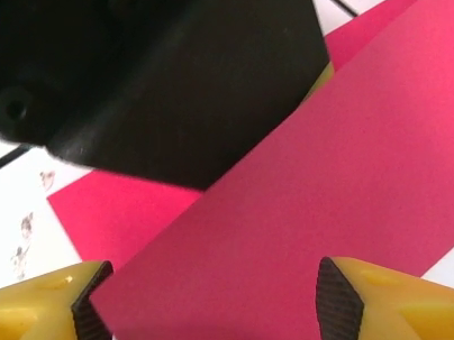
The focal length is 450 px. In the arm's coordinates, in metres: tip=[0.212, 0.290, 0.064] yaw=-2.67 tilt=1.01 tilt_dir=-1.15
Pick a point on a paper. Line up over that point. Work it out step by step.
Paper: at (111, 213)
Going straight down, the gripper lands at: (205, 318)
Gap right in the picture ≈ -0.032 m
Gap up in the picture ≈ 0.033 m
Picture right, in the arm's axes = (cos(yaw), sin(yaw)) = (cos(-2.67), sin(-2.67)) = (-0.891, -0.454)
Picture up, in the arm's axes = (-sin(yaw), cos(yaw)) = (0.454, -0.891)
Move = gap right × picture right + gap up × picture up = -0.032 × (-0.891, -0.454) + 0.033 × (0.454, -0.891) = (0.043, -0.015) m
New position = tip + move = (0.212, 0.290) + (0.043, -0.015) = (0.255, 0.275) m
Distance to move = √(0.043² + (-0.015)²) = 0.046 m
Lined up to begin with (within 0.02 m)? 0.046 ≥ 0.02, so no
